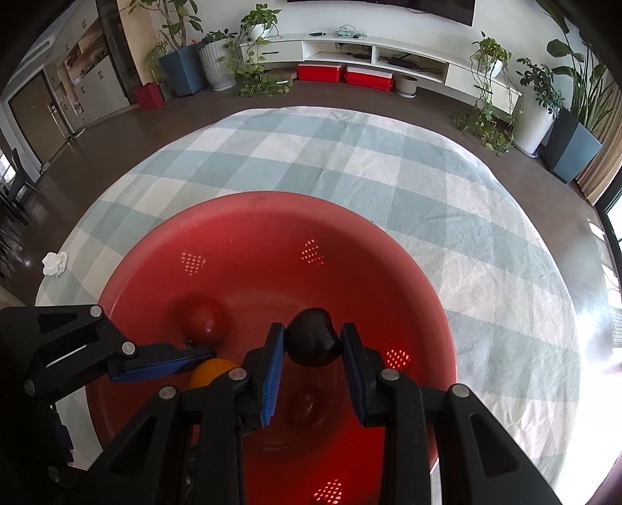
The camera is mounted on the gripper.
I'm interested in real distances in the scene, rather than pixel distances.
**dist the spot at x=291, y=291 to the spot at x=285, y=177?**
12.2 centimeters

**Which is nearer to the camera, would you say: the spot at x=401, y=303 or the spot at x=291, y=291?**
the spot at x=401, y=303

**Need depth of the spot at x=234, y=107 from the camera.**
132.0 centimeters

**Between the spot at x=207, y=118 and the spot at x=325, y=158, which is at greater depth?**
the spot at x=207, y=118

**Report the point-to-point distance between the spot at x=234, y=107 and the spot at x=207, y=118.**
21.1 centimeters

